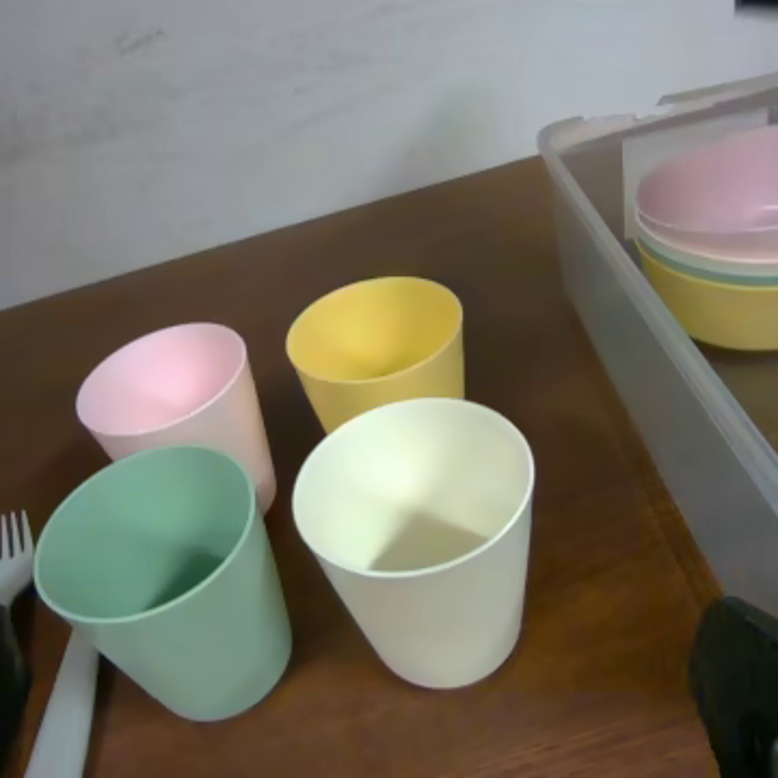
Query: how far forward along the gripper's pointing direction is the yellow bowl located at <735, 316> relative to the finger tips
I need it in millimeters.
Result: 242
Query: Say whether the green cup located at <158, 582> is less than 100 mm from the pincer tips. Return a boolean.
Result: false
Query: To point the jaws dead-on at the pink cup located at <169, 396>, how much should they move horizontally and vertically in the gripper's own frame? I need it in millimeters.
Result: left: 96 and down: 80
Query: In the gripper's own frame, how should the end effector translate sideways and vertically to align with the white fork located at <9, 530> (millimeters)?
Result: left: 192 and down: 160
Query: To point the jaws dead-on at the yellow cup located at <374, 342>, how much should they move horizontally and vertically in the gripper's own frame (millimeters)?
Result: right: 4 and down: 55
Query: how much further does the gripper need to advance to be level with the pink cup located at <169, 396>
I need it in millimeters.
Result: 234
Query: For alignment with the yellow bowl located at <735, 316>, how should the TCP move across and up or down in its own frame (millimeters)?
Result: right: 175 and down: 42
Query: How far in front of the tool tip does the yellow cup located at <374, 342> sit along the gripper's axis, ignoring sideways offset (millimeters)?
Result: 242
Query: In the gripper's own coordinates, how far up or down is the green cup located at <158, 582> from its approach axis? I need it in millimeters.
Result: down: 127
